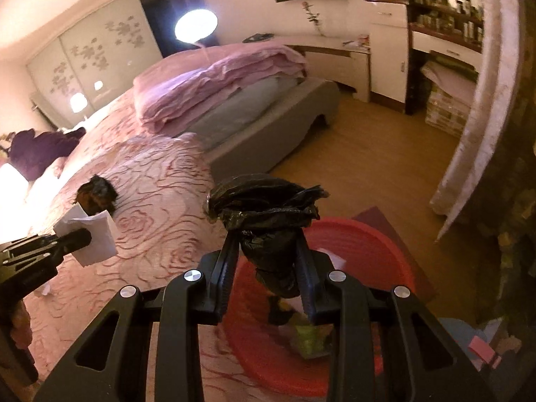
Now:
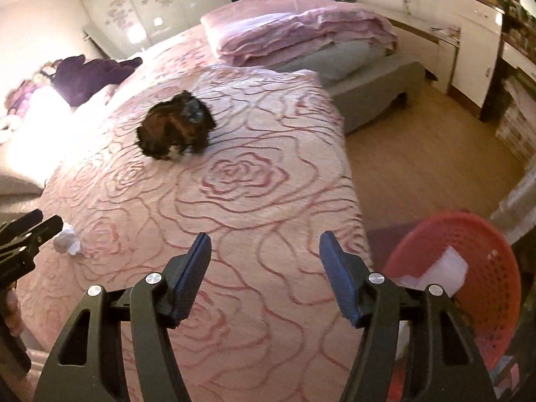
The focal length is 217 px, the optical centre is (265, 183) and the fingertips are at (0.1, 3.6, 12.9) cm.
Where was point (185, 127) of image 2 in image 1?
[99, 199]
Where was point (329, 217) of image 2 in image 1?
[172, 242]
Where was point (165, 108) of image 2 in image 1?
[86, 188]
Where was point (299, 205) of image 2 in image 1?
[156, 238]
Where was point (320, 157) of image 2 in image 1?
[172, 205]
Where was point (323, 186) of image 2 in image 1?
[170, 224]
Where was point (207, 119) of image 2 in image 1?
[111, 192]
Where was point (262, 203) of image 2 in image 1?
[139, 241]
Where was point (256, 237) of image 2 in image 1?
[135, 262]
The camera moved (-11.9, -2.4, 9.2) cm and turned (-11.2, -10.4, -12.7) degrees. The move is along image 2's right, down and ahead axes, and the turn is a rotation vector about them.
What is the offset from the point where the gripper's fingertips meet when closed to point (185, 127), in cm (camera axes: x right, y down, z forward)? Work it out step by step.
In image 1: (99, 199)
Lens distortion: too large to triangulate
Depth by eye ~ 21.6 cm
Right of the camera ~ -8.6 cm
Down from the camera ~ -6.0 cm
From the fingertips = (right, down, depth) - fingertips = (-8.6, -6.0, 21.6) - (0.1, 3.6, 12.9) = (-8.7, -9.6, 8.7) cm
Would the fingertips close on that exact spot? no
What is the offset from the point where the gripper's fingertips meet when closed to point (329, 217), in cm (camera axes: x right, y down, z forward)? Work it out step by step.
In image 1: (172, 242)
Lens distortion: too large to triangulate
Depth by eye ~ 15.7 cm
Right of the camera ~ 4.8 cm
Down from the camera ~ 2.5 cm
From the fingertips = (right, down, depth) - fingertips = (4.8, 2.5, 15.7) - (0.1, 3.6, 12.9) = (4.7, -1.1, 2.8) cm
Would the fingertips close on that exact spot? no
